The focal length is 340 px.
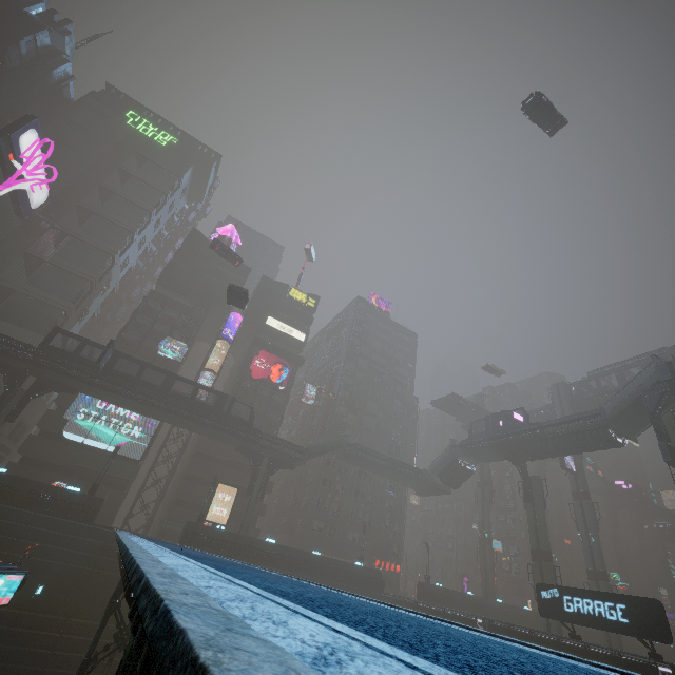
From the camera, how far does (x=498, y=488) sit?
2997 inches

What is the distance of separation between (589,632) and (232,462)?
61.9m

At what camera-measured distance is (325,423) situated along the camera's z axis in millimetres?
58344

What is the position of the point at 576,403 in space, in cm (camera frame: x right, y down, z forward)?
(3778, 1042, 5338)

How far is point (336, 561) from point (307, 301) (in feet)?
141

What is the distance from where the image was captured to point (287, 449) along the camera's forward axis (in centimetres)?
4109

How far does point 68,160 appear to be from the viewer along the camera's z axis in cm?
5788

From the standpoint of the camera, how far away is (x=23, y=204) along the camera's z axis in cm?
4866

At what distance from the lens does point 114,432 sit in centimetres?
4106

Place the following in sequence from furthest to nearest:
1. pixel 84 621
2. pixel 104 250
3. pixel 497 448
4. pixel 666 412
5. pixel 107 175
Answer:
pixel 107 175 → pixel 104 250 → pixel 497 448 → pixel 666 412 → pixel 84 621

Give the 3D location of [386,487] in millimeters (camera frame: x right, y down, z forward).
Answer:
(8197, 25118, 56406)

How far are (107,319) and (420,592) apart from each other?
76.1 meters

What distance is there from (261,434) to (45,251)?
1696 inches

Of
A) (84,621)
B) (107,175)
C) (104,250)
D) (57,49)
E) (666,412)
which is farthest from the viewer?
(57,49)

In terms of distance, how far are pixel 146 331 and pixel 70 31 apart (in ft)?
232

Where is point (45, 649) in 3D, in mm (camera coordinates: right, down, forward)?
(-21548, 23028, 24938)

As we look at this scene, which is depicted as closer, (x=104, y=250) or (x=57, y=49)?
(x=104, y=250)

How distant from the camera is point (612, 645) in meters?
37.0

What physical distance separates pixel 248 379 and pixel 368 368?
80.3ft

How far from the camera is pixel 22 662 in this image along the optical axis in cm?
2402

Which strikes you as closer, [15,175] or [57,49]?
[15,175]

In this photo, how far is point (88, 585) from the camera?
89.9 feet

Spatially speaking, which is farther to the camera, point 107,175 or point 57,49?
point 57,49
